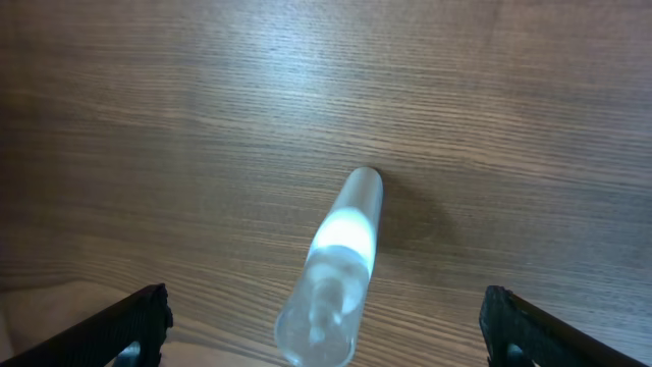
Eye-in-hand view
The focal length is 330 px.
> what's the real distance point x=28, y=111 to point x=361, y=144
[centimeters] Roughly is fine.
31 centimeters
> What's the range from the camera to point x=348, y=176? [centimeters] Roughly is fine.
23 centimeters
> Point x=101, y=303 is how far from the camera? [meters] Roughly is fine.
0.35 meters
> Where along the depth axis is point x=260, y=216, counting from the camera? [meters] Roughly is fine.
0.27 meters
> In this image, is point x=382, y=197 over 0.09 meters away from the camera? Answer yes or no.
yes
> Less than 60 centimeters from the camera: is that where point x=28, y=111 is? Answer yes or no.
yes
